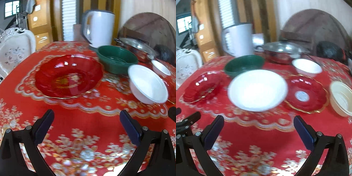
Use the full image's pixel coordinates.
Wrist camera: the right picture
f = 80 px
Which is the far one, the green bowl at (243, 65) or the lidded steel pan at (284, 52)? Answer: green bowl
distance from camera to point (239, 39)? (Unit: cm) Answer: 39.3
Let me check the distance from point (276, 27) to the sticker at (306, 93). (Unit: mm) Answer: 925
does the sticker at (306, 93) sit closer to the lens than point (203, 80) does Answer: Yes.
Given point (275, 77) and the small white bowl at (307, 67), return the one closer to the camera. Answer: point (275, 77)
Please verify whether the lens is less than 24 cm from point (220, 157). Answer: Yes.
